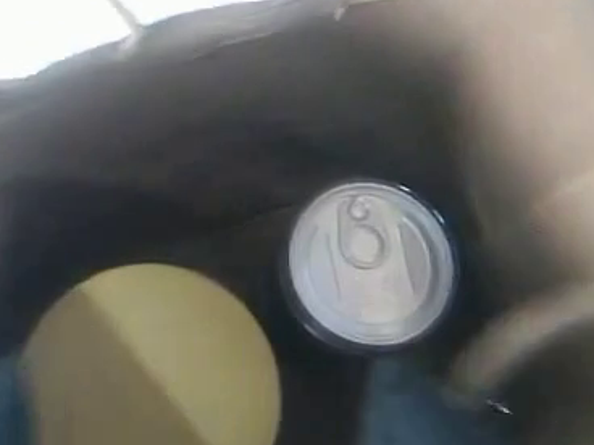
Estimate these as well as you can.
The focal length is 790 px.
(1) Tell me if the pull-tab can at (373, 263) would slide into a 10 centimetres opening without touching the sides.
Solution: Yes
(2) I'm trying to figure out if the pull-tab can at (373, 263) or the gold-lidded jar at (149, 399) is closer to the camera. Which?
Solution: The gold-lidded jar
